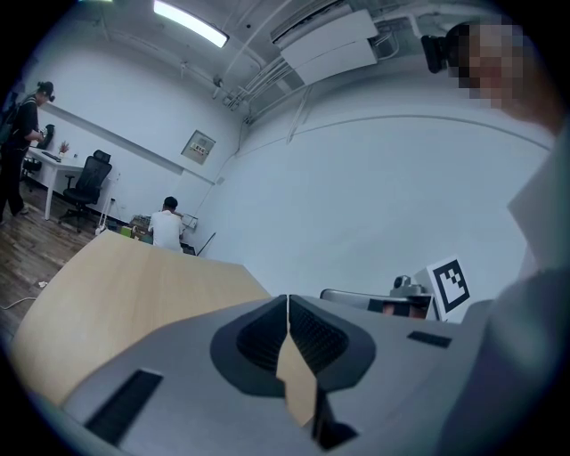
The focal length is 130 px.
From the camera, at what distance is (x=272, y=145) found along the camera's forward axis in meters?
1.514

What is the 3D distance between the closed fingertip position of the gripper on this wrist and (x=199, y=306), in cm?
54.6

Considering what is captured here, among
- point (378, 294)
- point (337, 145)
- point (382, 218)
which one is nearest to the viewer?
point (378, 294)

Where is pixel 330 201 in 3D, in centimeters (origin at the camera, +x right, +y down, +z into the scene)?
(26.1, -15.4, 74.3)

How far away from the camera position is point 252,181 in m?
1.539

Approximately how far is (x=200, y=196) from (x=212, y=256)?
1539mm

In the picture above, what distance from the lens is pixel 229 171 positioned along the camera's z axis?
2.453m

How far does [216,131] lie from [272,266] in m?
2.997

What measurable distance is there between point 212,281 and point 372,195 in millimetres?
949

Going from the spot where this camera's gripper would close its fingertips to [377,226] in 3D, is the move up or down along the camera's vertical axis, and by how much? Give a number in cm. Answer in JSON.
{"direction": "up", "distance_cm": 6.1}

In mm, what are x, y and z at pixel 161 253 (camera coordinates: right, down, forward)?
(-727, 147, 621)

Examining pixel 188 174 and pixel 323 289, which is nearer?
pixel 323 289

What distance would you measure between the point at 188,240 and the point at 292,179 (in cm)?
270.0

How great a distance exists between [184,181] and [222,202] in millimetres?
1082

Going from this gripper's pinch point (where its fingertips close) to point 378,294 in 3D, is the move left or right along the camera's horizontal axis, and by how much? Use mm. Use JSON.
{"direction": "right", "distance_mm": 366}

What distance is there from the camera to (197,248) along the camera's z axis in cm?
229.5

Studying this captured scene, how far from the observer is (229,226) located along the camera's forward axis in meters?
1.553

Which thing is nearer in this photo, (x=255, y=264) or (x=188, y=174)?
(x=255, y=264)

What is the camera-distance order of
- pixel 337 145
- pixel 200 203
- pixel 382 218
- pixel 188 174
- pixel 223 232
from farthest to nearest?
pixel 200 203 > pixel 188 174 > pixel 223 232 > pixel 337 145 > pixel 382 218

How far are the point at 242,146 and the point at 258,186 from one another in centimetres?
182.9

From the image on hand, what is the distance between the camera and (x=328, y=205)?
2.451ft

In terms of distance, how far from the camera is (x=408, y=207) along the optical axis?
1.515 ft

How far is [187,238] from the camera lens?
251.7 centimetres

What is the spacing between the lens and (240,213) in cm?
146.4

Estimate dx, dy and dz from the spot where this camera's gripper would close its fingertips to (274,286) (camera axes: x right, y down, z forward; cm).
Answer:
(-7.5, 31.3, 69.9)

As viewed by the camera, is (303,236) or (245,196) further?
(245,196)

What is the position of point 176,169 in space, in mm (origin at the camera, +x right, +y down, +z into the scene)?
(-2080, -1129, 2048)
